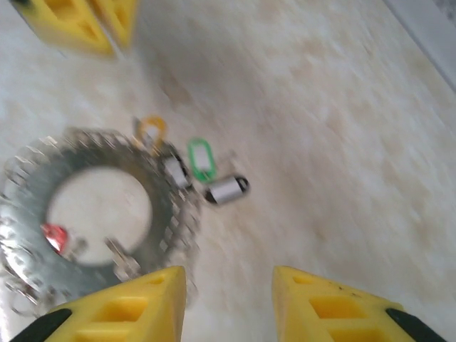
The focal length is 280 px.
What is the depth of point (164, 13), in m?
0.356
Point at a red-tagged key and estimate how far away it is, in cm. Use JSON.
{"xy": [55, 234], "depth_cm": 22.9}
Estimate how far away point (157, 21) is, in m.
0.348
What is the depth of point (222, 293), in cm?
24.3
